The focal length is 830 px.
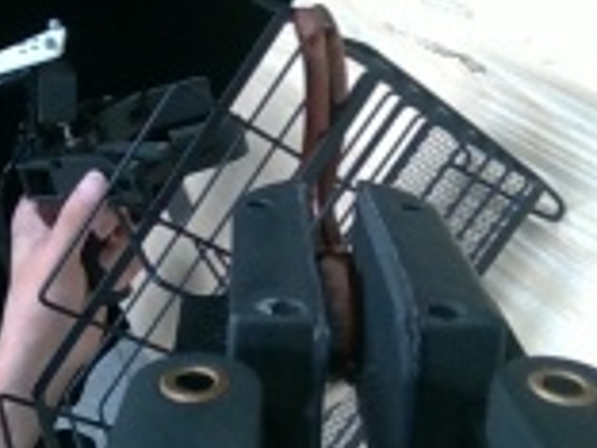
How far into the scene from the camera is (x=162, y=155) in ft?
1.448

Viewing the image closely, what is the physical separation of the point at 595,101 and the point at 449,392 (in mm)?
323

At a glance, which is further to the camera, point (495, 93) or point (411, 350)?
point (495, 93)

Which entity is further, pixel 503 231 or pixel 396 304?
pixel 503 231

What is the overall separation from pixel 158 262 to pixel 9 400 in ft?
0.457

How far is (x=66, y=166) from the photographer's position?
0.441 m

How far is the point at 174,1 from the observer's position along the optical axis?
1130mm

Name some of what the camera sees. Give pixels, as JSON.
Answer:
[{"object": "spoon handle", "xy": [327, 277]}, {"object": "basket", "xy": [353, 147]}]

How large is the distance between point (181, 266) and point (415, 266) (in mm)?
491

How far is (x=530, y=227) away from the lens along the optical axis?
37.1 cm

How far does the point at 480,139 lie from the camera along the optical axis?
33.5 centimetres

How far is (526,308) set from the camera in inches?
14.05

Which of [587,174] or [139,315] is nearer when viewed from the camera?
[587,174]

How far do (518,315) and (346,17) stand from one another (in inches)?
9.97

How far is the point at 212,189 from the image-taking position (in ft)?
1.879

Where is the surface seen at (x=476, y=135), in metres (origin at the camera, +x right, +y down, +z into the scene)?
(0.070, -0.035, 0.336)

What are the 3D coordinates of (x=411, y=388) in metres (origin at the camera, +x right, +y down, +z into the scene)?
(0.010, 0.015, 0.077)

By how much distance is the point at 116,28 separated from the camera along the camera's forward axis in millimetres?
1117
